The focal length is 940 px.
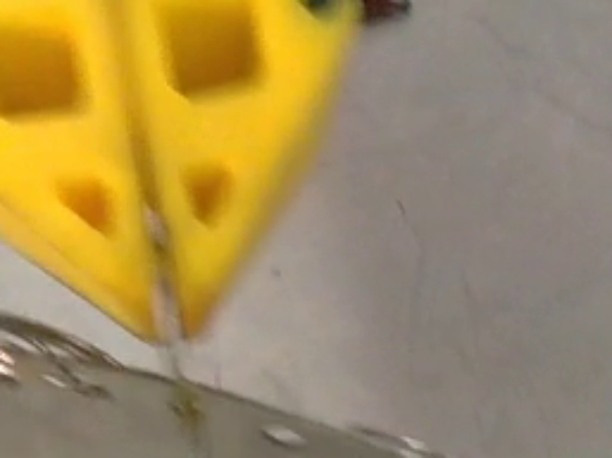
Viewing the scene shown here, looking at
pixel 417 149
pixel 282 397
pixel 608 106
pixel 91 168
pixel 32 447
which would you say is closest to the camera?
pixel 91 168

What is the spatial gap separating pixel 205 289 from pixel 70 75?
2.7cm

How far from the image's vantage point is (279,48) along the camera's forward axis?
96 millimetres

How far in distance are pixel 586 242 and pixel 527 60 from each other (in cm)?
11.0

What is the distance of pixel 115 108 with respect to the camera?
93 millimetres

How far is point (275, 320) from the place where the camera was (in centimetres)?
33.6

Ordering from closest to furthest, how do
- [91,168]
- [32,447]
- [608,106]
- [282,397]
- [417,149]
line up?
[91,168], [32,447], [282,397], [417,149], [608,106]

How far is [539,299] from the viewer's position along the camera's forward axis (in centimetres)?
35.8

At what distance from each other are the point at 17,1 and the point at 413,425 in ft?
0.820

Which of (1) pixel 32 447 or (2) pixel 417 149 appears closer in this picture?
(1) pixel 32 447

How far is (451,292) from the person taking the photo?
355 mm

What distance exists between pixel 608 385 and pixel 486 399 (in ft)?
0.151

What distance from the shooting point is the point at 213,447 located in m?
0.111

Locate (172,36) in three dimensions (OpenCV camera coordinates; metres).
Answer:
(-0.014, -0.020, 0.096)

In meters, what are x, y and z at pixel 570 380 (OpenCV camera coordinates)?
(0.093, 0.054, 0.336)

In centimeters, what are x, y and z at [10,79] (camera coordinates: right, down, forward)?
(-3.1, -1.6, 9.6)

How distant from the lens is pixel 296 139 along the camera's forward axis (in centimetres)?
9.8

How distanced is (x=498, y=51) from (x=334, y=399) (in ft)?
0.692

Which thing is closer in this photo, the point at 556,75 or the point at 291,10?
the point at 291,10

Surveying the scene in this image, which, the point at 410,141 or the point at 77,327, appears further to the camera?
the point at 410,141

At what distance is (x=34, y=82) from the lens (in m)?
0.098

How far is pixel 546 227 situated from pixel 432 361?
8.5 cm

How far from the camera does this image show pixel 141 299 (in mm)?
95
